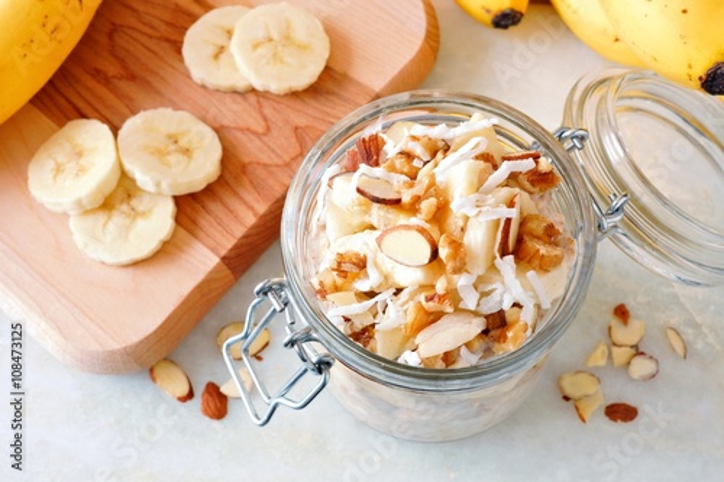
Question: what is distance of the metal wire bail clasp @ (291, 340) to the camera
[centimetres]
Answer: 41.8 centimetres

Question: how far away is the banana slice @ (125, 225) from the camera in this shot
[centimetres]
Answer: 49.3 centimetres

Question: What's the depth of the sliced almond @ (448, 333) in this frame (centimetres)?
Answer: 39.4 centimetres

Question: Distance of the sliced almond @ (448, 333) relative to the metal wire bail clasp @ (291, 340) (centimetres)?
Answer: 4.9 centimetres

Question: what is distance of the chopped walnut piece @ (539, 243) to the camera
[centimetres]
Answer: 40.3 centimetres

